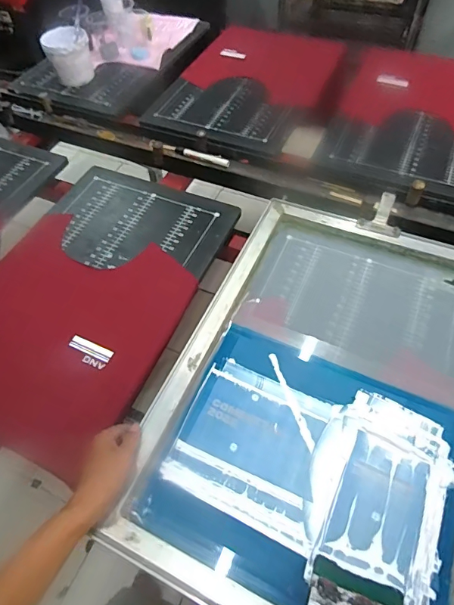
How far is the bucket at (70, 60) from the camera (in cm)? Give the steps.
Endpoints: (57, 26), (86, 84)
Real size ≈ 19.1 cm
Apparent size = sqrt((86 - 57)^2 + (84 - 26)^2) = 65 px
Focal length ≈ 420 px
Distance = focal length * real size / apparent size = 420 * 19.1 / 65 = 123.4 cm
